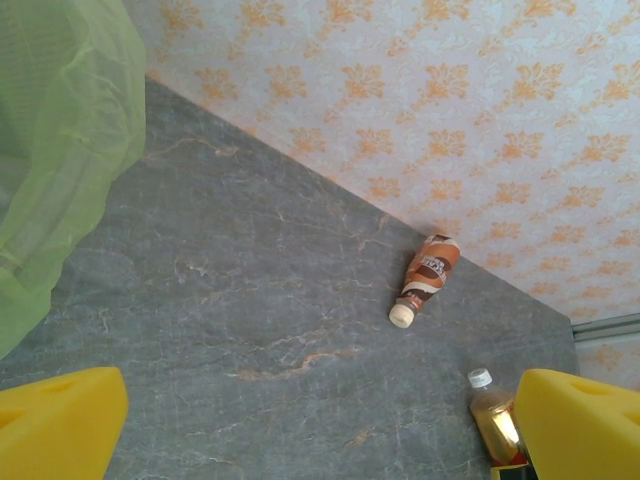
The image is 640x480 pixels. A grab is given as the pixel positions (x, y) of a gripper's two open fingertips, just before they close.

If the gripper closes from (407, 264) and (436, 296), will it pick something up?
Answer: Yes

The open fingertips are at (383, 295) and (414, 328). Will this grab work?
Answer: No

